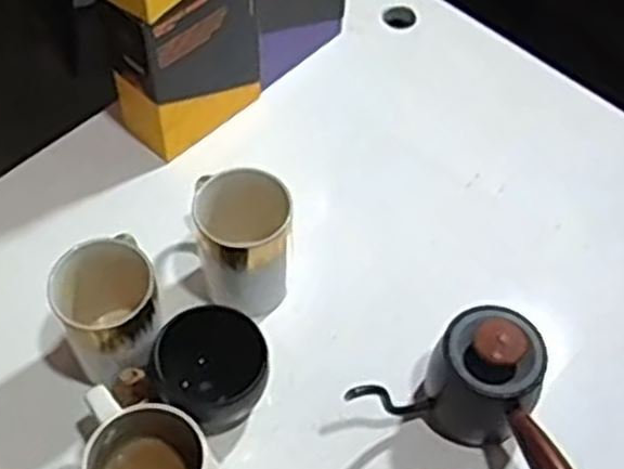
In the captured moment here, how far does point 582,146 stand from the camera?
786 millimetres

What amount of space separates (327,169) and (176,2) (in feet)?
0.71

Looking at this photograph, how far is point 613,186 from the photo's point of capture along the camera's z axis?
759 mm

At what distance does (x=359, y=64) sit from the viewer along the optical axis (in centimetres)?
84.2

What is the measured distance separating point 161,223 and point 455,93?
30.5cm

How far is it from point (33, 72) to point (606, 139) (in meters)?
1.55

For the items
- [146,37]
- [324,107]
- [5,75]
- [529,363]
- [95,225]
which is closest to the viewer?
[529,363]

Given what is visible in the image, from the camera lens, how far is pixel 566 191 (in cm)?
74.9

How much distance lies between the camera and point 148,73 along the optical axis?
0.68 meters

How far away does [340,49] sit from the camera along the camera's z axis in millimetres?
851

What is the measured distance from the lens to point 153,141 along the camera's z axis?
0.76 metres

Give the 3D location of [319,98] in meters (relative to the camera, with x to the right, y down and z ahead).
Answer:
(0.007, -0.128, 0.804)

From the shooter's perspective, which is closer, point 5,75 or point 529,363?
point 529,363

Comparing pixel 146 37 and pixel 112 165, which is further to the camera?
pixel 112 165

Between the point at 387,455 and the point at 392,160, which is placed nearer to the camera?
the point at 387,455

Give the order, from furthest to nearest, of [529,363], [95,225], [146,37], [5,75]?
[5,75]
[95,225]
[146,37]
[529,363]

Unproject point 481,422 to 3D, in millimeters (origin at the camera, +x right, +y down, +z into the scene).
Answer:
(122, 136, 613)

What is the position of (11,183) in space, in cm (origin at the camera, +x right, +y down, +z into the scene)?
(-26.0, -4.4, 73.4)

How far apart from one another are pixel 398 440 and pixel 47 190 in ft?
1.19

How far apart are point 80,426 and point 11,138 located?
1562 millimetres

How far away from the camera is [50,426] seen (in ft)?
2.05

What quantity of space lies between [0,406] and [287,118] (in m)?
0.36

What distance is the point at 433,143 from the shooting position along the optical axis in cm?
77.8
